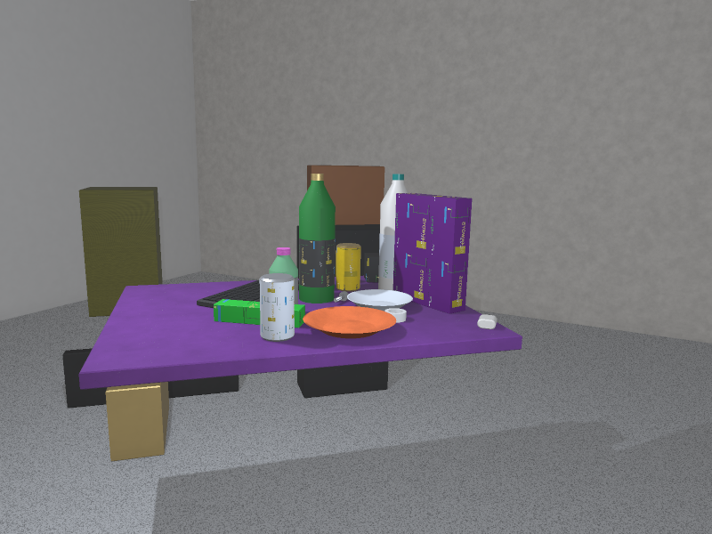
1. Can you tell how far the can at (x=277, y=307) is from the camera, in m?
That's 1.01 metres.
2. camera to the box at (x=432, y=249) distance pls
Answer in m.
I'd say 1.26 metres.
3. From this vantage point, how far off is the plate at (x=349, y=321), in m?
The camera is 1.15 metres from the plate at (x=349, y=321).
